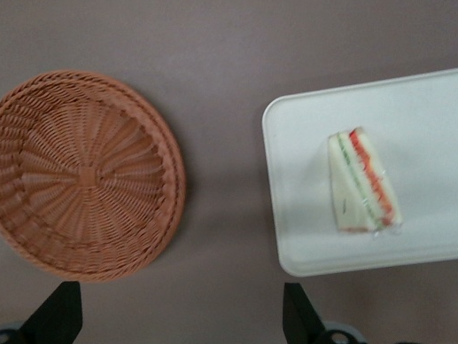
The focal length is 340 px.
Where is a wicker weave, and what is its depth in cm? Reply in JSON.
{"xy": [81, 170], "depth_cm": 49.9}
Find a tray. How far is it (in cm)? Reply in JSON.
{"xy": [427, 121], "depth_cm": 46.8}
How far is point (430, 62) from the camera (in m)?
0.45
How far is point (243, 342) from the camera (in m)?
0.56
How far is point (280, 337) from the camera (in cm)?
55.0
